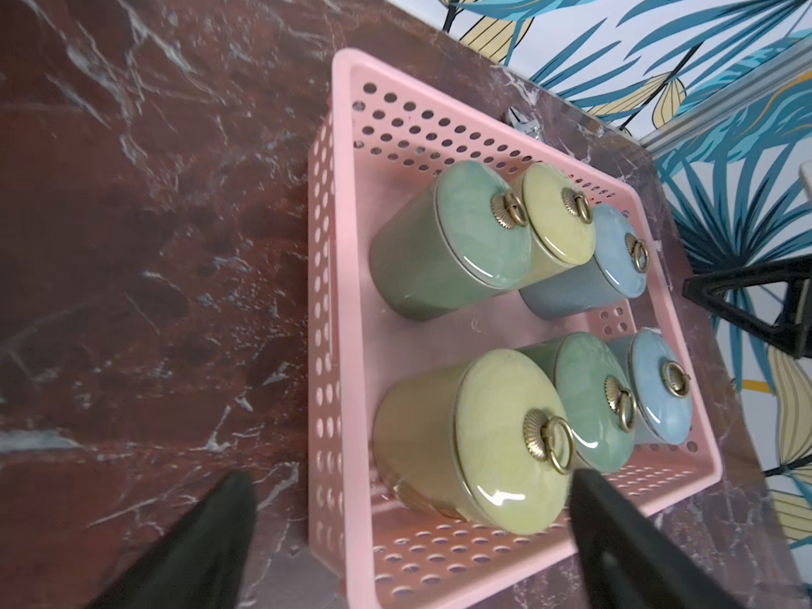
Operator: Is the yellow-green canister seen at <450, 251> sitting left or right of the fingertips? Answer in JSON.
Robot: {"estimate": "right"}
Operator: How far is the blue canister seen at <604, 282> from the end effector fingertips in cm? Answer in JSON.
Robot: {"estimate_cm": 26.5}
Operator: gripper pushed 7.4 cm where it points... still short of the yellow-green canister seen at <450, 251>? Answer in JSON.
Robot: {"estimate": true}
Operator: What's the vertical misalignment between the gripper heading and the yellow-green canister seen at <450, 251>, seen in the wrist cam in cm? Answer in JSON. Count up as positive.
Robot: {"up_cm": 0.3}
